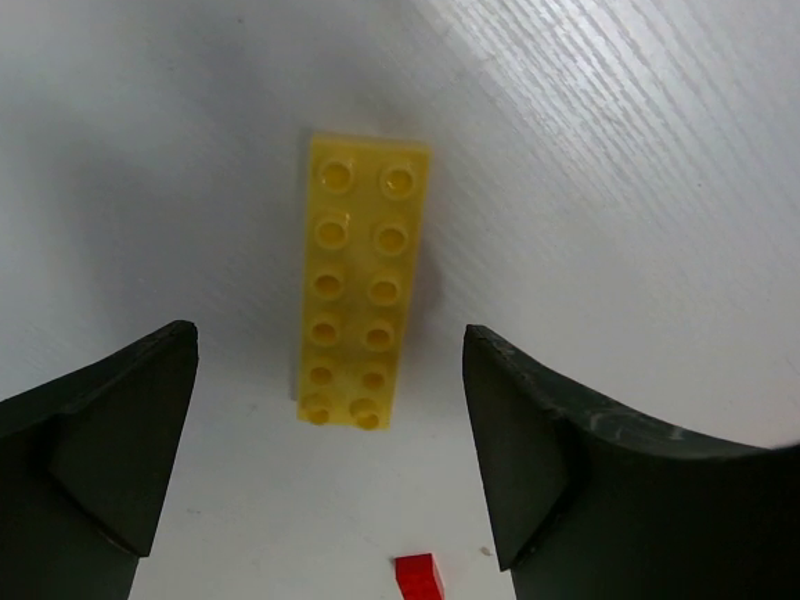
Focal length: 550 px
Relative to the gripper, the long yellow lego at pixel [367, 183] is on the right.
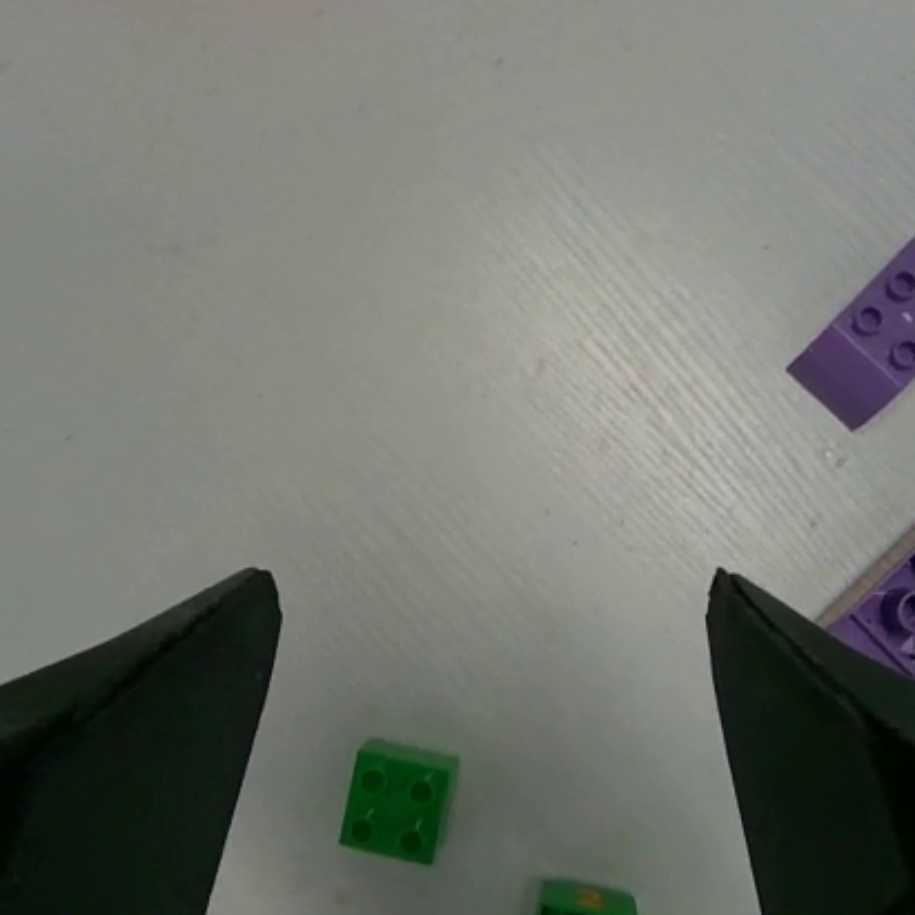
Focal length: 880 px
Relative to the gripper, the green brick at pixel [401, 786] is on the left.
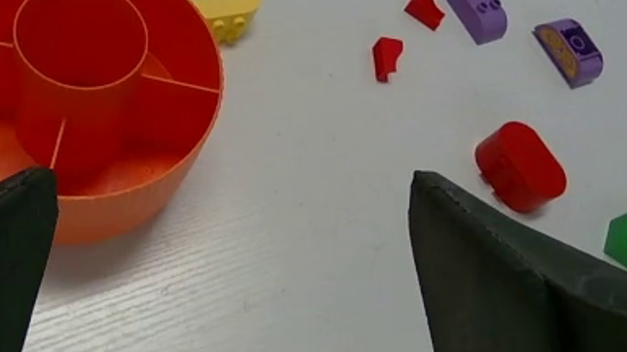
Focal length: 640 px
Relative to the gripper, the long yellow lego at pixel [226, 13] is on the left.
